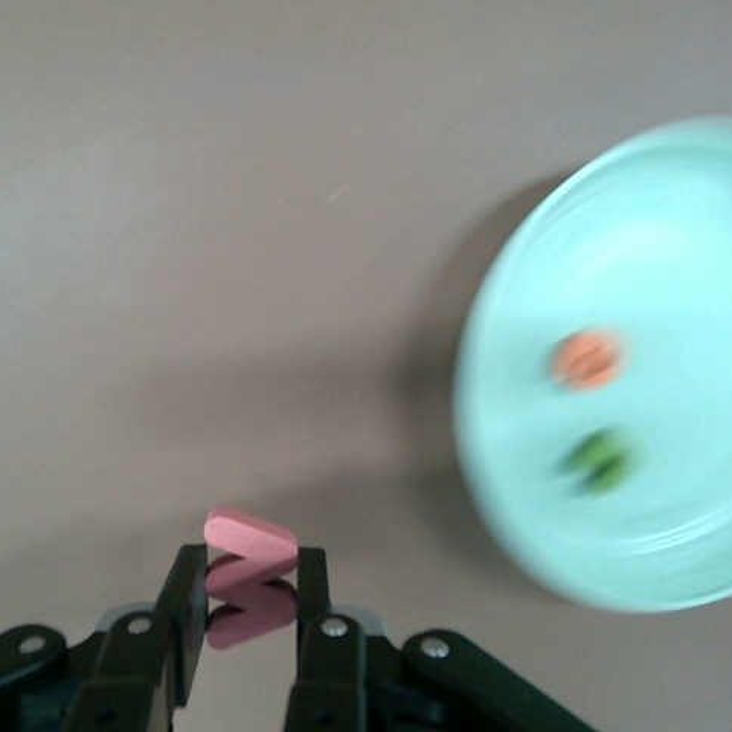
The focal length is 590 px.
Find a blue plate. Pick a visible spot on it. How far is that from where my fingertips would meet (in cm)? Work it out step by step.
Where the fingertips would meet: pixel (254, 583), depth ≈ 16.4 cm
Blue plate: pixel (653, 247), depth ≈ 25.3 cm
Forward = object depth − fingertip depth = 25.3 − 16.4 = 8.9 cm
Right of the fingertips ≈ 16.6 cm
Down from the fingertips ≈ -11.2 cm
Total distance = √(forward² + right² + down²) = √(8.9² + 16.6² + (-11.2)²) = 21.9 cm
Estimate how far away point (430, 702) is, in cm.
10.2
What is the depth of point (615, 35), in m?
0.246
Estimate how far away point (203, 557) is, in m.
0.151
